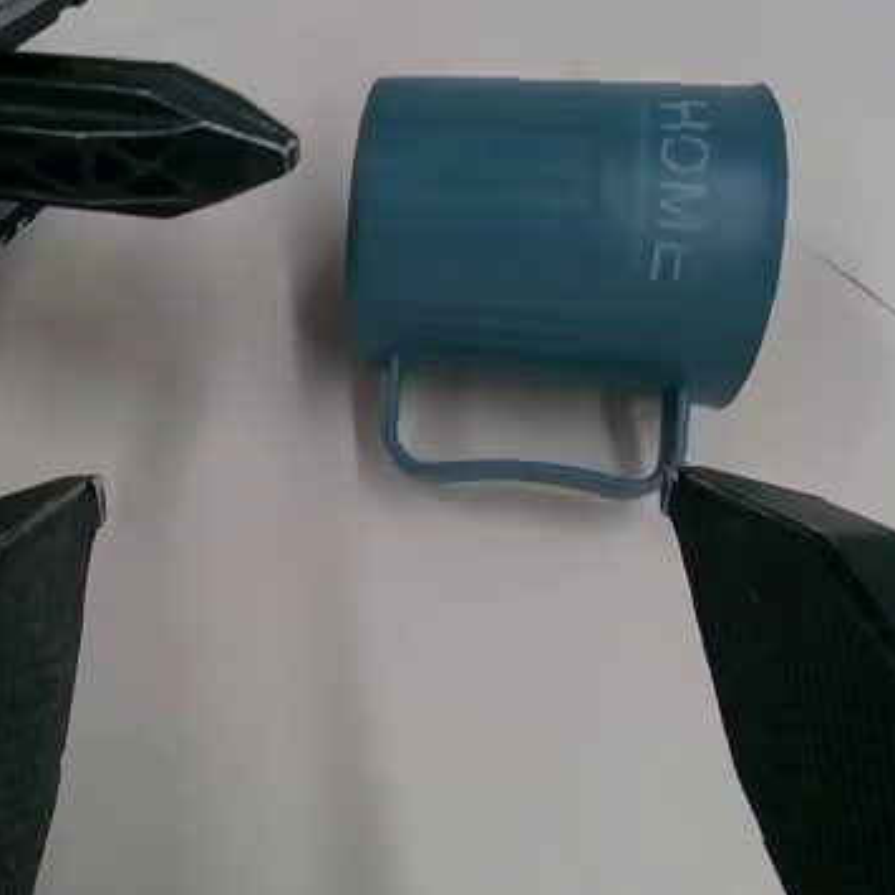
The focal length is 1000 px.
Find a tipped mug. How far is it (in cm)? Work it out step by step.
Position in the image: (565, 220)
Edges: (348, 286), (774, 296)
Size in the image = √((774 − 348)² + (296 − 286)²) = 426 px
Real size ≈ 9.4 cm
Depth = focal length × real size / size in the image = 1000 × 9.4 / 426 = 22.1 cm
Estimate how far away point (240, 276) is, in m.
0.29
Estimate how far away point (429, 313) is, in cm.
22.9
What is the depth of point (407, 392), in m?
0.26
